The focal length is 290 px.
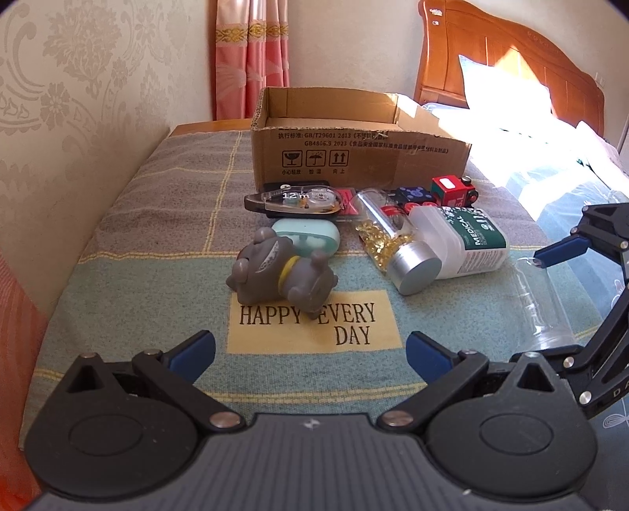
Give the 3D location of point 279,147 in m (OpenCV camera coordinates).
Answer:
(-0.032, -0.116, 0.275)

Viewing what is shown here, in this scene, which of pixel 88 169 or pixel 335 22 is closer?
pixel 88 169

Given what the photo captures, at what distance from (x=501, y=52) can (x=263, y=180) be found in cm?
170.7

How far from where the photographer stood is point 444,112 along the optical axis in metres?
1.10

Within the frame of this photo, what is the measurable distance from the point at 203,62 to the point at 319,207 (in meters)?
0.75

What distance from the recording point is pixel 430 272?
0.21 meters

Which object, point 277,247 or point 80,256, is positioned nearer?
point 277,247

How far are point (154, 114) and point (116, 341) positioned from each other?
41.6cm

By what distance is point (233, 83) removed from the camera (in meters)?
0.78

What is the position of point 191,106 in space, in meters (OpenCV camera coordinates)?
(-0.301, -0.395, 0.615)

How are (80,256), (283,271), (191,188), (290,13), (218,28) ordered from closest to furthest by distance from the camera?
(283,271), (80,256), (191,188), (218,28), (290,13)

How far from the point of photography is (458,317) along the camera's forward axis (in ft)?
0.70

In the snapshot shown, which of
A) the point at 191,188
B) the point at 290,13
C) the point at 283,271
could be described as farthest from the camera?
the point at 290,13

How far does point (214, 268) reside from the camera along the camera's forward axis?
9.35 inches

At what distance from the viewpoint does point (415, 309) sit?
0.22 meters

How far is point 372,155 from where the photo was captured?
29.3cm

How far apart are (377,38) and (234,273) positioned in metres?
1.55

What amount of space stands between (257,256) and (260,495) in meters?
0.16

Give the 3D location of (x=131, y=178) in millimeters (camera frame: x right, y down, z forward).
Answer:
(-261, -124, 354)

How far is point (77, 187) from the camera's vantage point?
0.23m

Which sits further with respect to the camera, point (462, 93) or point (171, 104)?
point (462, 93)

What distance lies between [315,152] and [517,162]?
0.91 m

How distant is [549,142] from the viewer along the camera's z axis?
45.45 inches
